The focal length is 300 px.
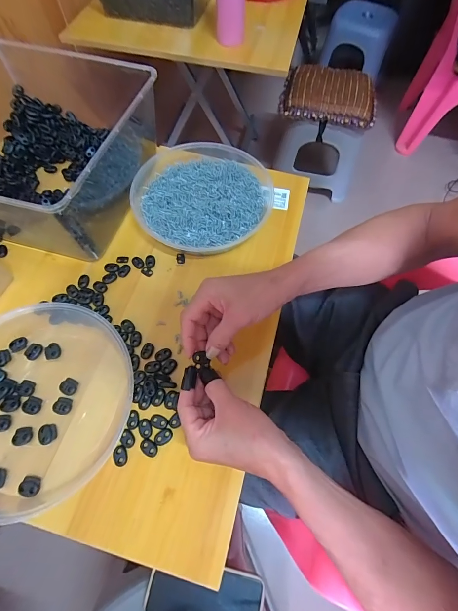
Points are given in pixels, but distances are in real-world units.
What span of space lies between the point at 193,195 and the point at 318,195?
0.81 metres

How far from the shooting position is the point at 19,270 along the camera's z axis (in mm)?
464

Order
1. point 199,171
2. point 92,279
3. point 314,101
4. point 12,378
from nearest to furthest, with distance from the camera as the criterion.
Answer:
point 12,378 → point 92,279 → point 199,171 → point 314,101

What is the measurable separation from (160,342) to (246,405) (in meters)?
0.17

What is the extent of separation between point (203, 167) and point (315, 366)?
0.41m

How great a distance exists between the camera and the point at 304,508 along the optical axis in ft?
0.92

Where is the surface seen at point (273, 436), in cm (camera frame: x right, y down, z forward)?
(4.4, 12.8, 30.2)

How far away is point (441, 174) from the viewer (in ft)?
4.08

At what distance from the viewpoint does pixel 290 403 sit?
486 mm

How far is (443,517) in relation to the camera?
0.25 metres

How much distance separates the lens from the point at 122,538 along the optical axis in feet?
1.07

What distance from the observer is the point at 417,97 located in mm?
1310

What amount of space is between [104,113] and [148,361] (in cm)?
97.3

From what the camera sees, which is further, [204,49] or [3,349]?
[204,49]

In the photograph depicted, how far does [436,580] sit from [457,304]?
24.7cm

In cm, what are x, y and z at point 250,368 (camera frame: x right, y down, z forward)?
(3.7, 10.4, 50.5)

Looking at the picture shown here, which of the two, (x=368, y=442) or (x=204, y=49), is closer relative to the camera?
(x=368, y=442)

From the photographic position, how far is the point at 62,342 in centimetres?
41.7

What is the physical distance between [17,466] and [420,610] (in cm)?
41.9

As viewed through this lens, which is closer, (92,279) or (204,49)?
(92,279)

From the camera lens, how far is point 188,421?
1.033 ft

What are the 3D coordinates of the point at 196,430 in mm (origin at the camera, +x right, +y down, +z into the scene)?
(-32, 124, 309)

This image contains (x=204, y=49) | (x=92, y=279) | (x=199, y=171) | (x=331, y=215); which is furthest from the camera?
(x=331, y=215)
